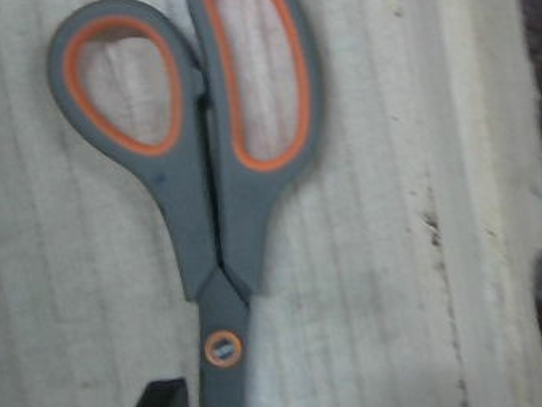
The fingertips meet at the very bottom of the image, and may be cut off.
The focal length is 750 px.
At what distance from the camera does the scissors appear? No need to be exact. Answer: 23cm
Which way should I jog the tool to line it up with the scissors, left or right? Answer: left
